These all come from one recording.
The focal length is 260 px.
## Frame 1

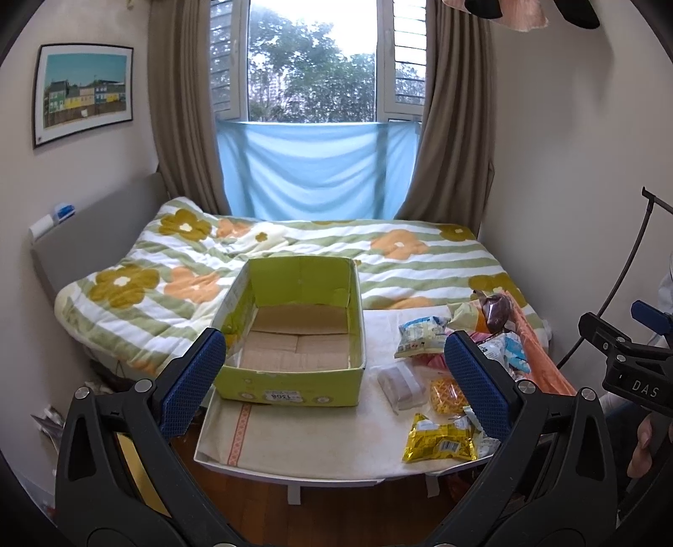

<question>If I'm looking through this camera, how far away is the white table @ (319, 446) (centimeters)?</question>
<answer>32.8 centimeters</answer>
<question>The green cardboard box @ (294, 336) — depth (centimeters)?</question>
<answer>53.4 centimeters</answer>
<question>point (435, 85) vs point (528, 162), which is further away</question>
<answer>point (435, 85)</answer>
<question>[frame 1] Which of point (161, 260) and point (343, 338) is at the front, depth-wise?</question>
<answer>point (343, 338)</answer>
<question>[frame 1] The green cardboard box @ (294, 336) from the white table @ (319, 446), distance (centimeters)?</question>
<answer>25.0 centimeters</answer>
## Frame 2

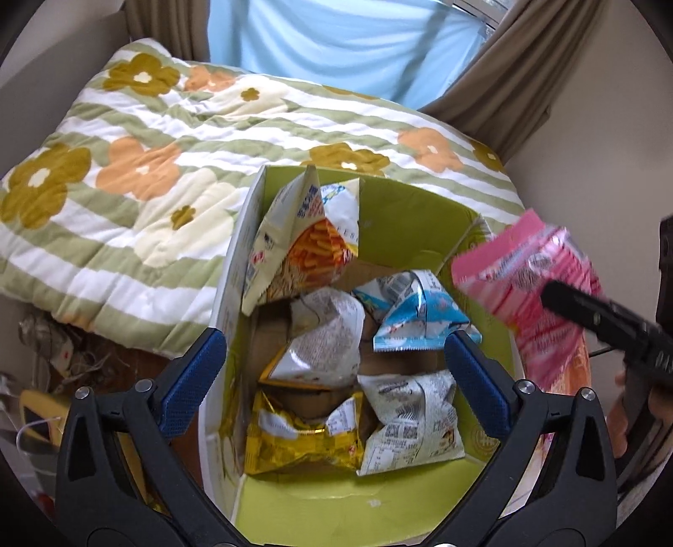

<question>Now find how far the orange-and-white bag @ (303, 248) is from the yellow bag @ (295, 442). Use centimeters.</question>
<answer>15.9 centimeters</answer>
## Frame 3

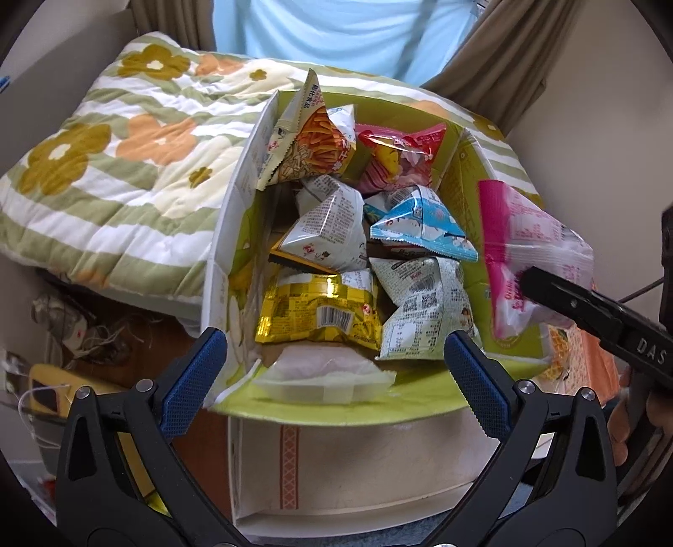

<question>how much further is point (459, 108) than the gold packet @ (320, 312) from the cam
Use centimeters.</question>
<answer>81.0 centimeters</answer>
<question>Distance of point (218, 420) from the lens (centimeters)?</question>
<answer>67.3 centimeters</answer>
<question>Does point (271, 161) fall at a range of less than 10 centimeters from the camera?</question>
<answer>nope</answer>
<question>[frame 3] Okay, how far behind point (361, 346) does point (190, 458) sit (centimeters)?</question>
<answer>35.4 centimeters</answer>
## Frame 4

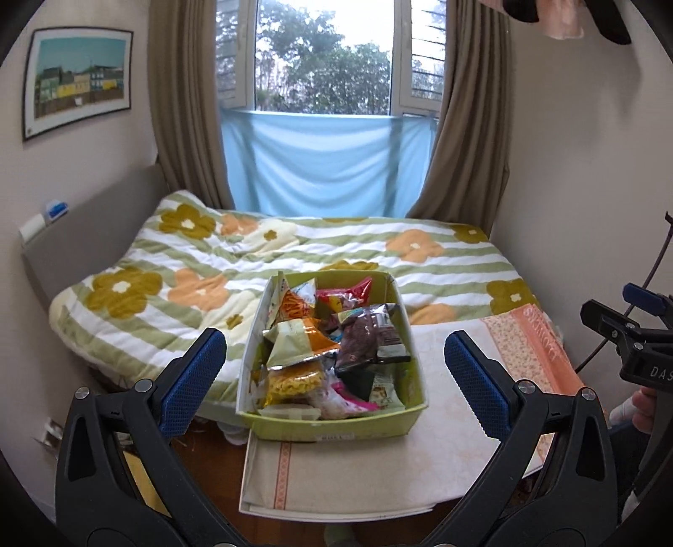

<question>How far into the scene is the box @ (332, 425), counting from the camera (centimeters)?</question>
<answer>27.3 centimeters</answer>
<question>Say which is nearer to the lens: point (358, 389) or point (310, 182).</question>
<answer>point (358, 389)</answer>
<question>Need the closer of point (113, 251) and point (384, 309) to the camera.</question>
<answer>point (384, 309)</answer>
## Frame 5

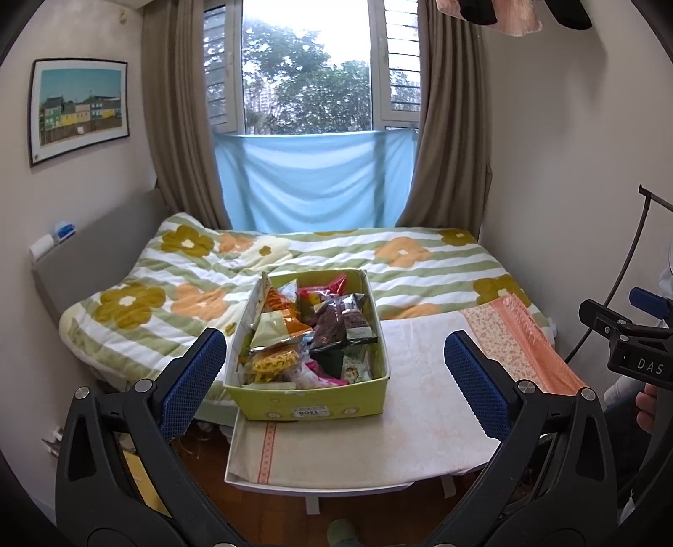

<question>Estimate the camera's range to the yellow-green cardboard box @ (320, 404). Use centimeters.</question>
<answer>34.4 centimeters</answer>
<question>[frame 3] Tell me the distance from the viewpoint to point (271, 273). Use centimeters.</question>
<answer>24.7 centimeters</answer>
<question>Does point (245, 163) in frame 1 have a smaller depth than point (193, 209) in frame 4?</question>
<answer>nope</answer>
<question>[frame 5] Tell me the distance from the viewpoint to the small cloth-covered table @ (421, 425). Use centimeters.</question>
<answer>36.6 centimeters</answer>
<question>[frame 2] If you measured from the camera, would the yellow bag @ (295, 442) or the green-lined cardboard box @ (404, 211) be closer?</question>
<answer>the yellow bag</answer>
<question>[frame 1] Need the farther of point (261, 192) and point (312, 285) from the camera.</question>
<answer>point (261, 192)</answer>
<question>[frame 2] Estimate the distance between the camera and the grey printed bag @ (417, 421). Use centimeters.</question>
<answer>18.8 centimeters</answer>
